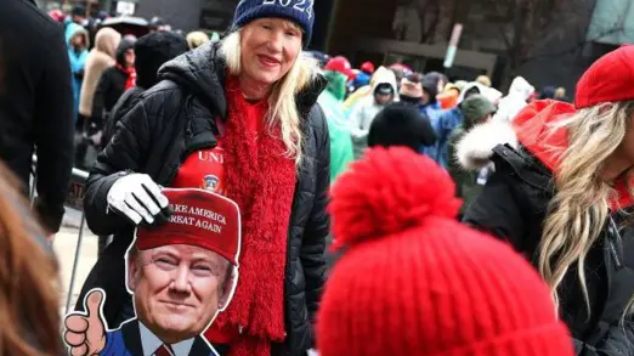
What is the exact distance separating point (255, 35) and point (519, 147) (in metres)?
0.96

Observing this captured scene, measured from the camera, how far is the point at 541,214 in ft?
6.69

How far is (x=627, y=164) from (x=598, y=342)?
59 cm

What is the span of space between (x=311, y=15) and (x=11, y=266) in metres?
1.43

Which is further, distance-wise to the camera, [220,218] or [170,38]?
[170,38]

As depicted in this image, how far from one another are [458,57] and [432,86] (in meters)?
12.9

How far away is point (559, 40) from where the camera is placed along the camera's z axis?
18.8 meters

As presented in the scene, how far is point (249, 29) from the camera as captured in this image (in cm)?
203

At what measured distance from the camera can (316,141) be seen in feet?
6.95

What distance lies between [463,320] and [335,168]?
356cm

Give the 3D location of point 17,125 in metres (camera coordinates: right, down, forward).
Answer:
(-1.14, -0.20, 2.35)

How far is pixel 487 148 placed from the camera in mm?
2225

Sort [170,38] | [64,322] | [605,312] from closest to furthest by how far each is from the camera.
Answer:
[64,322], [605,312], [170,38]

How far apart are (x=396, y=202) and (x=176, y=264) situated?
85 centimetres

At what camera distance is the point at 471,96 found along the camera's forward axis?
602cm

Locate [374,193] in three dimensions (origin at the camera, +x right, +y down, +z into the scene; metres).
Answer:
(0.10, 0.03, 1.09)

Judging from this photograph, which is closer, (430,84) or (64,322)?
(64,322)

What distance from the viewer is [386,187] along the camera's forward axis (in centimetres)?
109

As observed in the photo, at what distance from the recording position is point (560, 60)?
18966mm

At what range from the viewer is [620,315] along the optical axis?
81.2 inches

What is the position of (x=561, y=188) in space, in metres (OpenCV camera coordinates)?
(0.79, 0.04, 2.01)

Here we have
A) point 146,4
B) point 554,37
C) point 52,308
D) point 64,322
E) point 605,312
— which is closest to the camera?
point 52,308

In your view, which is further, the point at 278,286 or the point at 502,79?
the point at 502,79
